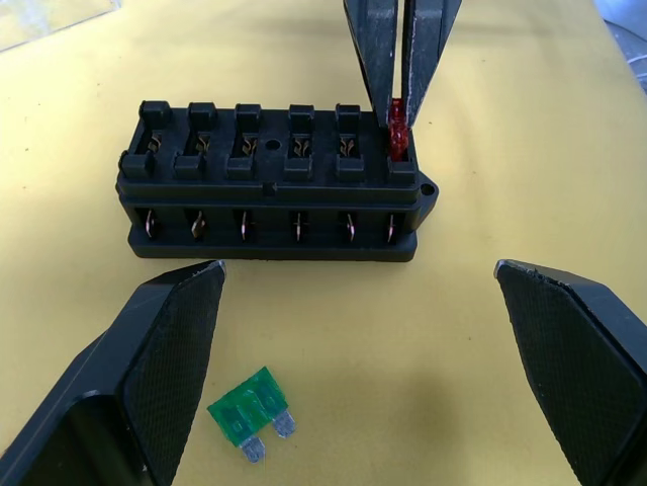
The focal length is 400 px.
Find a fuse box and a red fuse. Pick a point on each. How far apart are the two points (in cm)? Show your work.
Fuse box: pixel (271, 182), depth ~ 12.0 cm
Red fuse: pixel (397, 129), depth ~ 12.1 cm
Difference across the image ~ 4.2 cm
Depth difference = 12.1 - 12.0 = 0.1 cm
Straight-line distance = sqrt(difference across the image**2 + depth difference**2) = sqrt(4.2**2 + 0.1**2) = 4.2 cm
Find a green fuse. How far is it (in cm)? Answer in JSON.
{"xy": [253, 412], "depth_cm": 10.2}
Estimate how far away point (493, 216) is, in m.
0.144
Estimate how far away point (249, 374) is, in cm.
11.3
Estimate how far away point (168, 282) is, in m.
0.078
